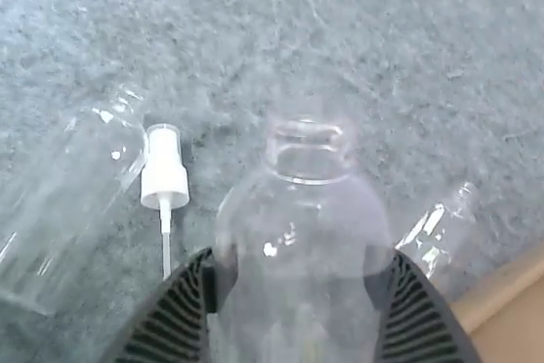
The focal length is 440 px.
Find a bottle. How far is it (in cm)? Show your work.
Pixel: (55, 204)
Opposite edges: (24, 169), (105, 216)
Size in pixels = sqrt((105 - 24)^2 + (216 - 169)^2) = 94 px
True size ≈ 4.6 cm
Depth = focal length * true size / size in pixels = 440 * 4.6 / 94 = 21.5 cm
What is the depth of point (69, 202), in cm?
22.0
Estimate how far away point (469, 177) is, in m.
0.295
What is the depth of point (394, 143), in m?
0.288
